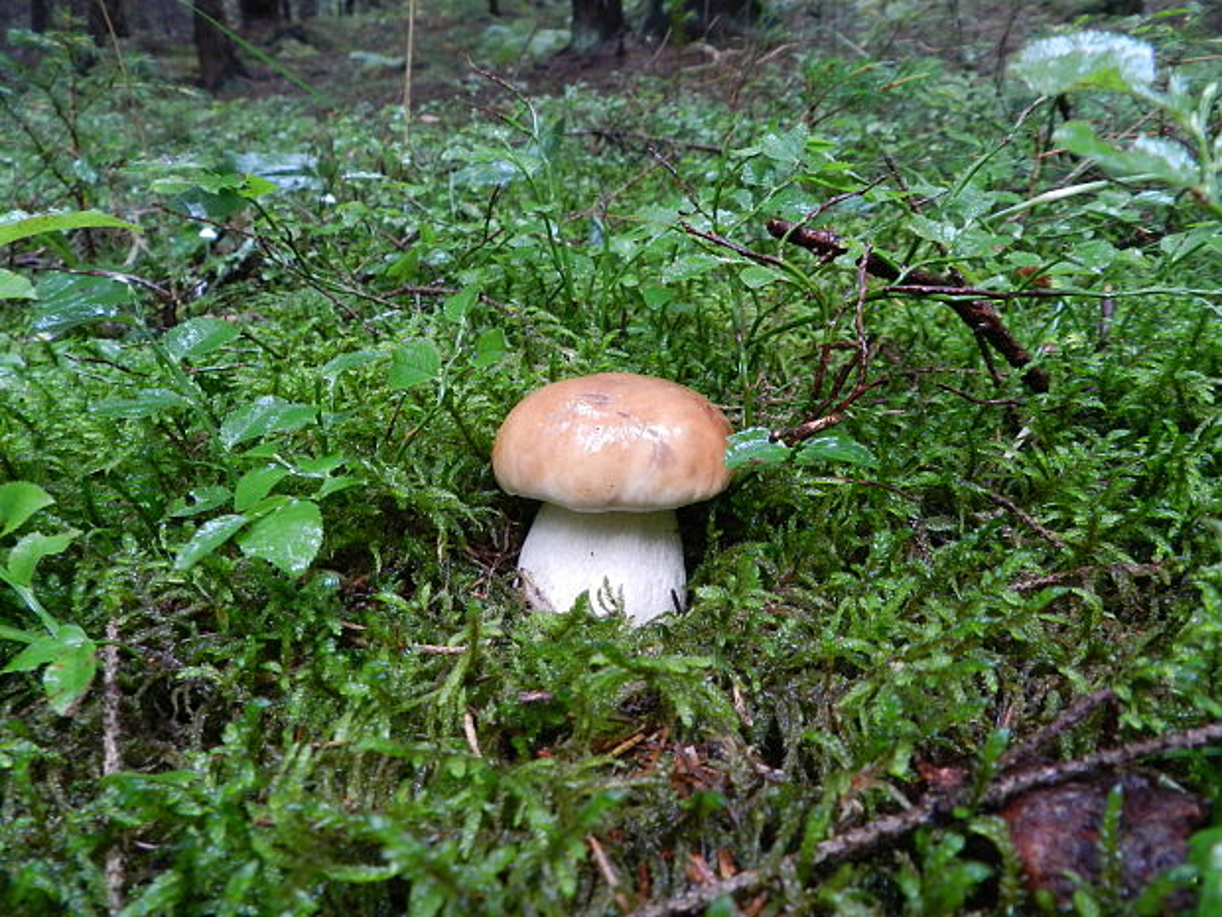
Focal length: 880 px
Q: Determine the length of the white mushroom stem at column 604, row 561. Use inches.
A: 2.4 inches.
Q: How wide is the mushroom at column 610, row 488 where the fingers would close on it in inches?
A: 3.1 inches.
